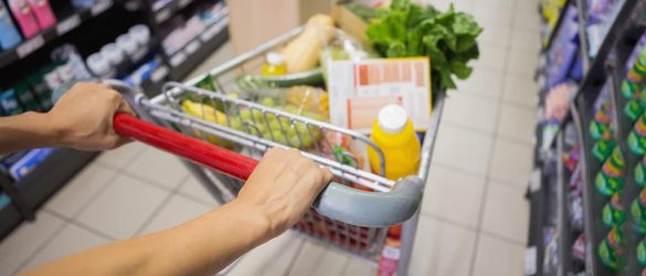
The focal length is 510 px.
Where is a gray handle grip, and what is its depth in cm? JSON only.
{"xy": [371, 203], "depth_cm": 66.7}
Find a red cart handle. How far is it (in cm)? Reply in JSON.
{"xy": [184, 146], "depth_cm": 76.9}
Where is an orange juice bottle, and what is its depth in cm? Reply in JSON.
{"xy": [394, 144], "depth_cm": 87.4}
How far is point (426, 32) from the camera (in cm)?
107.2
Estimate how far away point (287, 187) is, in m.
0.67
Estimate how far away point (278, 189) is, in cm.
66.6
